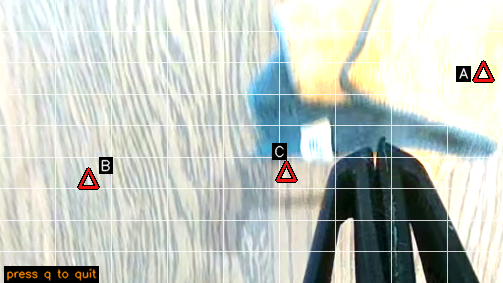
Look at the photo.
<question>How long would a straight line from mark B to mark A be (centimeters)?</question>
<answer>23.6 cm.</answer>
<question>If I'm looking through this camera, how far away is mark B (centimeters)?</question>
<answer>36.5 cm.</answer>
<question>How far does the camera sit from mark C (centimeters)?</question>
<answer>34.7 cm.</answer>
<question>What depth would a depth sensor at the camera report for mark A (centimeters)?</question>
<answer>25.4 cm.</answer>
